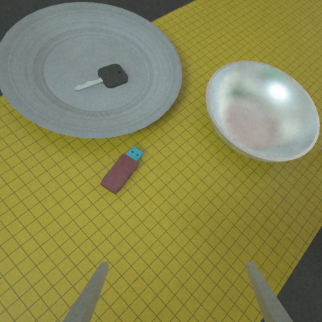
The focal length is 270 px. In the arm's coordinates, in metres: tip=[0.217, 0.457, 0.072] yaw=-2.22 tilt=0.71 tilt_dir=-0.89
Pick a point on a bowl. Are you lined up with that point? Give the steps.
Bowl: pixel (262, 112)
Spot straight below the gripper: (152, 276)
Gap right in the image ≈ 0.119 m
Gap up in the image ≈ 0.174 m
Image right, in the arm's axes = (cos(yaw), sin(yaw)) = (cos(-2.22), sin(-2.22)) = (-0.605, -0.797)
Image up, in the arm's axes = (-sin(yaw), cos(yaw)) = (0.797, -0.605)
Move = gap right · image right + gap up · image up = 0.119 · (-0.605, -0.797) + 0.174 · (0.797, -0.605) = (0.067, -0.200) m
New position = tip + move = (0.217, 0.457) + (0.067, -0.200) = (0.284, 0.257) m
Length of the move = √(0.067² + (-0.200)²) = 0.211 m
Lined up (within 0.02 m)? 0.211 ≥ 0.02, so no
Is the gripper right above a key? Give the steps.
Key: pixel (107, 77)
Spot straight below the gripper: (152, 276)
Gap right in the image ≈ -0.055 m
Gap up in the image ≈ 0.190 m
Image right, in the arm's axes = (cos(yaw), sin(yaw)) = (cos(-2.22), sin(-2.22)) = (-0.605, -0.797)
Image up, in the arm's axes = (-sin(yaw), cos(yaw)) = (0.797, -0.605)
Move = gap right · image right + gap up · image up = -0.055 · (-0.605, -0.797) + 0.190 · (0.797, -0.605) = (0.185, -0.071) m
New position = tip + move = (0.217, 0.457) + (0.185, -0.071) = (0.402, 0.386) m
Length of the move = √(0.185² + (-0.071)²) = 0.198 m
Lined up (within 0.02 m)? 0.198 ≥ 0.02, so no
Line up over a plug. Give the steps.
Plug: pixel (122, 171)
Spot straight below the gripper: (152, 276)
Gap right in the image ≈ -0.032 m
Gap up in the image ≈ 0.085 m
Image right, in the arm's axes = (cos(yaw), sin(yaw)) = (cos(-2.22), sin(-2.22)) = (-0.605, -0.797)
Image up, in the arm's axes = (-sin(yaw), cos(yaw)) = (0.797, -0.605)
Move = gap right · image right + gap up · image up = -0.032 · (-0.605, -0.797) + 0.085 · (0.797, -0.605) = (0.087, -0.026) m
New position = tip + move = (0.217, 0.457) + (0.087, -0.026) = (0.304, 0.431) m
Length of the move = √(0.087² + (-0.026)²) = 0.091 m
Lined up before moving (within 0.02 m)? 0.091 ≥ 0.02, so no
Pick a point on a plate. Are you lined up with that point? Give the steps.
Plate: pixel (76, 58)
Spot straight below the gripper: (152, 276)
Gap right in the image ≈ -0.091 m
Gap up in the image ≈ 0.213 m
Image right, in the arm's axes = (cos(yaw), sin(yaw)) = (cos(-2.22), sin(-2.22)) = (-0.605, -0.797)
Image up, in the arm's axes = (-sin(yaw), cos(yaw)) = (0.797, -0.605)
Move = gap right · image right + gap up · image up = -0.091 · (-0.605, -0.797) + 0.213 · (0.797, -0.605) = (0.225, -0.056) m
New position = tip + move = (0.217, 0.457) + (0.225, -0.056) = (0.442, 0.401) m
Length of the move = √(0.225² + (-0.056)²) = 0.232 m
Lined up (within 0.02 m)? 0.232 ≥ 0.02, so no
